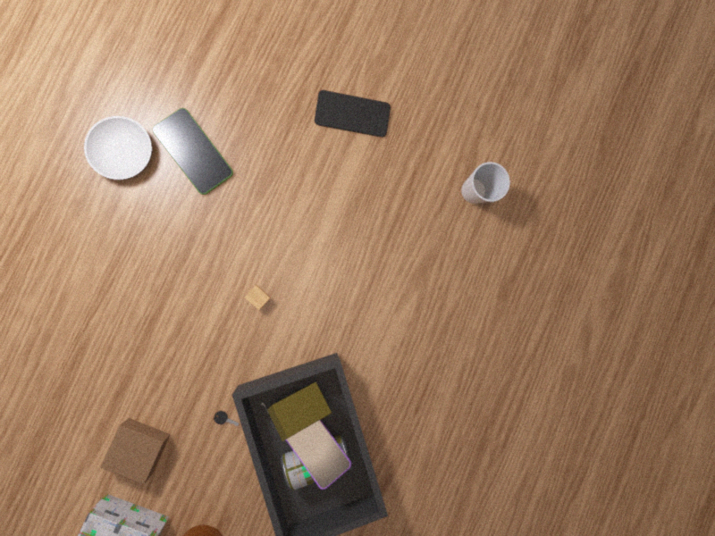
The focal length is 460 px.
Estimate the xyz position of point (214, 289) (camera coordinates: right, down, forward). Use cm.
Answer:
(-27.5, 4.2, 88.1)

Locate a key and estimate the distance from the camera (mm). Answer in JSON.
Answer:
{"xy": [223, 418], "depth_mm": 872}

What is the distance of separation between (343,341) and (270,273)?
19.7cm

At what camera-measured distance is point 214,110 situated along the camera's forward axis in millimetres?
891

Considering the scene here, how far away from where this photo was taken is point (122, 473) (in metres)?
0.81

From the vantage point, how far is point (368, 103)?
91.9 cm

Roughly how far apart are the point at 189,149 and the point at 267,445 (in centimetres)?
58.8

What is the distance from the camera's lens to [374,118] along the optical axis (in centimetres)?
91.9

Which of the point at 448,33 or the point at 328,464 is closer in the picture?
the point at 328,464

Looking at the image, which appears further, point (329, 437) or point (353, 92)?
point (353, 92)

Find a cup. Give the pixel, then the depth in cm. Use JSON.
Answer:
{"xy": [486, 184], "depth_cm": 93.6}

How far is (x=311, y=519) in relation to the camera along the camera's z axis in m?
0.88

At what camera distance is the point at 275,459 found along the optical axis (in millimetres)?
882

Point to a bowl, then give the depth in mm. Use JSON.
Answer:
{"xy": [117, 147], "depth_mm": 864}

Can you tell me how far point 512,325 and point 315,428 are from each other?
449mm

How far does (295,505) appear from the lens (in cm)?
88.3

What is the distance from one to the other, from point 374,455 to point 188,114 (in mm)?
757

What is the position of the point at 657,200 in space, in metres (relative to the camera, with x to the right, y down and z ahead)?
(0.653, -0.147, 0.995)

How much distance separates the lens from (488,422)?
93.6 cm

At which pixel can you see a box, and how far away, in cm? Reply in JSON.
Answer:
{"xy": [135, 450], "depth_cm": 81.3}
